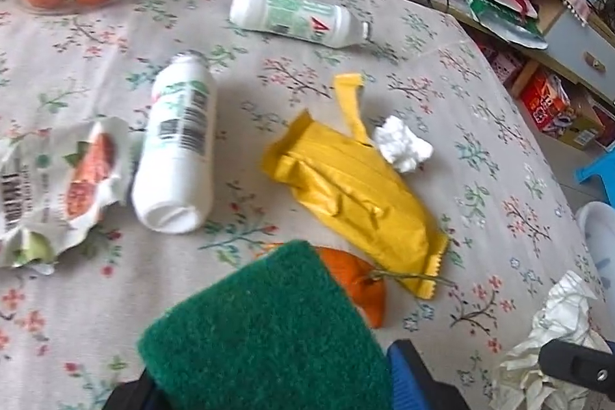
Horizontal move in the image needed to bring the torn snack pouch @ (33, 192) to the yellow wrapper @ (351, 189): right.
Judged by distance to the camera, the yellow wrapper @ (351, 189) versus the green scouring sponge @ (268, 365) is farther.
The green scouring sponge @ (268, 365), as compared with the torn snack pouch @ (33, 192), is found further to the right in the image.
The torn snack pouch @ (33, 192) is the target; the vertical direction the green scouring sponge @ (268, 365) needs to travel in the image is up.
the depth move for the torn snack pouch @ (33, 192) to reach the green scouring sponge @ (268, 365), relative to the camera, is closer
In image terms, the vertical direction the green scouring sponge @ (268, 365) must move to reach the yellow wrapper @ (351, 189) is up.
